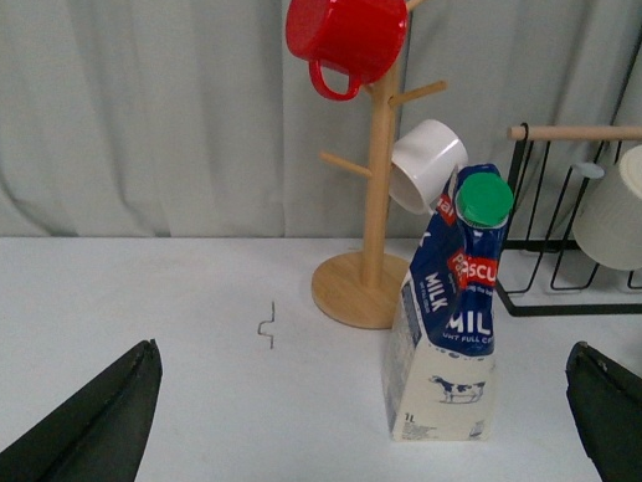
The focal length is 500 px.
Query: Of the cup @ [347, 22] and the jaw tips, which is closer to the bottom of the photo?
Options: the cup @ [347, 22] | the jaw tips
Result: the jaw tips
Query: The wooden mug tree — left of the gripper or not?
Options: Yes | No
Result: No
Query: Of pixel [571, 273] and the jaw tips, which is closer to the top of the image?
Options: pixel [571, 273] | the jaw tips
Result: pixel [571, 273]
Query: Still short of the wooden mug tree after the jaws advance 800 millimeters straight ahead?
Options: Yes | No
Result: No
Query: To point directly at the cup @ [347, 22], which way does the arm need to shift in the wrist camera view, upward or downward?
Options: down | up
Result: up
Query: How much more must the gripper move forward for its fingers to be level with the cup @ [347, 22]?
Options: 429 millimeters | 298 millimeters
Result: 298 millimeters
